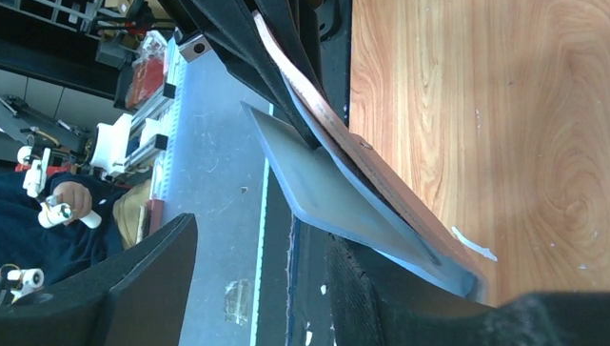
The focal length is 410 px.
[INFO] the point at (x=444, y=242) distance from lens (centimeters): 11
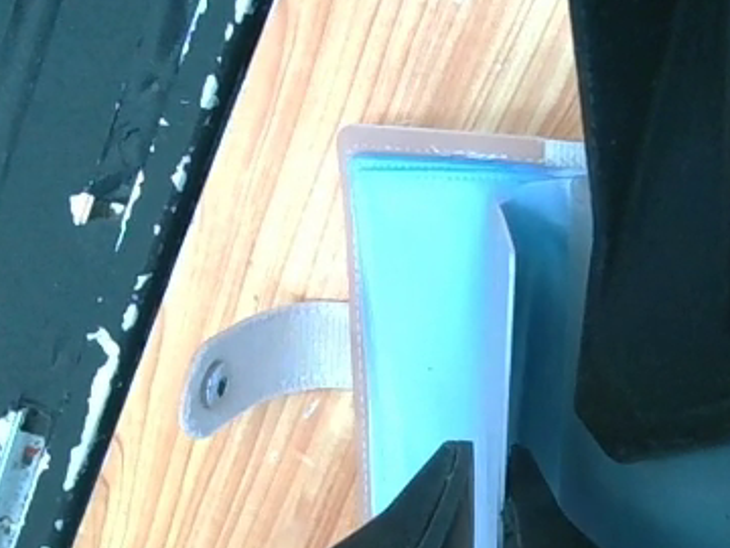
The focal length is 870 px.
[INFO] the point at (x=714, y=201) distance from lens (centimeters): 8
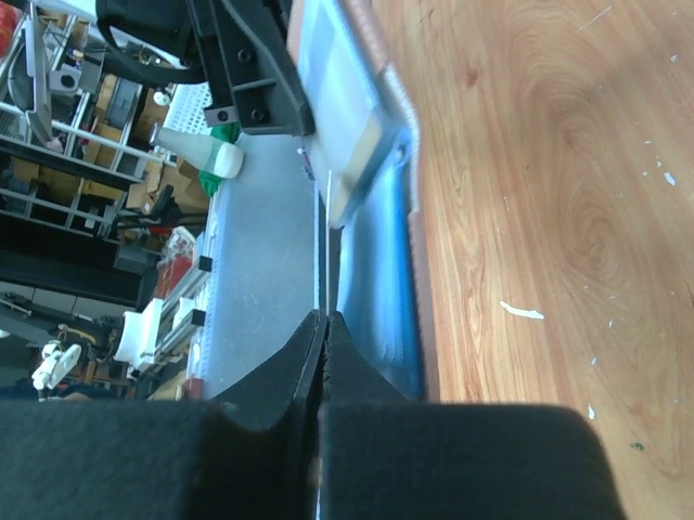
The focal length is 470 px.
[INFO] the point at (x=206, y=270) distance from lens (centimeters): 89
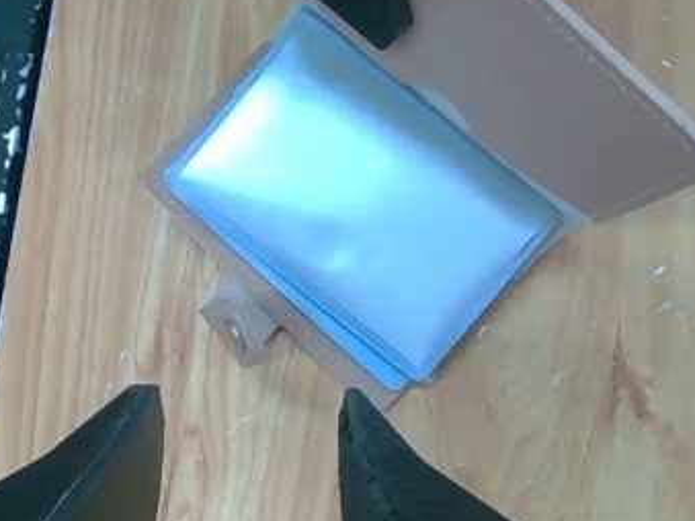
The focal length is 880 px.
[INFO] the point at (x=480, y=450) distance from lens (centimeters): 26
